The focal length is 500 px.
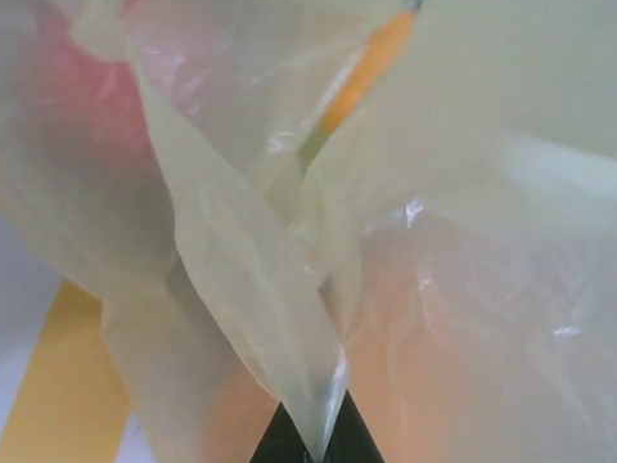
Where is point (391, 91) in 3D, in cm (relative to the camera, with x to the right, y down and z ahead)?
(3.4, -5.7, 20.3)

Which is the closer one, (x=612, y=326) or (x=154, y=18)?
(x=154, y=18)

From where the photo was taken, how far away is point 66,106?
16.5 cm

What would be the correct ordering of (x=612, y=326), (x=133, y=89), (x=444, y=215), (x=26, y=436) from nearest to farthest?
(x=26, y=436) → (x=133, y=89) → (x=444, y=215) → (x=612, y=326)

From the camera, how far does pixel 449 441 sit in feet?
0.645

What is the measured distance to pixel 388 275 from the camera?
0.195 meters

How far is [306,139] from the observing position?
18.6 centimetres

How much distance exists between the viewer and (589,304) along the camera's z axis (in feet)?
0.768

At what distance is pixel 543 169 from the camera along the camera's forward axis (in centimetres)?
23.0

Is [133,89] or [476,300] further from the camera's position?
[476,300]

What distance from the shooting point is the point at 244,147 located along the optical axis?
0.179 m

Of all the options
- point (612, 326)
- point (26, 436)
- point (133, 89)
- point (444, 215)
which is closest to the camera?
point (26, 436)

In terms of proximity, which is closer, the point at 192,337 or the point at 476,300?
the point at 192,337

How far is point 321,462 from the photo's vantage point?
0.069 metres

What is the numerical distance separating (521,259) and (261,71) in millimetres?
136

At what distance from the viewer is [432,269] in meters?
0.202

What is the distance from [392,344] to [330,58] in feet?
0.364

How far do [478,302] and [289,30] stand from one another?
0.435 ft

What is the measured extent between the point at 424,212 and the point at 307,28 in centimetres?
8.5

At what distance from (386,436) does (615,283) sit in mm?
145

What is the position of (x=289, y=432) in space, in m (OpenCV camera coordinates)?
(-0.003, 0.029, 0.073)

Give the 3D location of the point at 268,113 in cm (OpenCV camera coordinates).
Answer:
(-1.5, -4.3, 18.2)
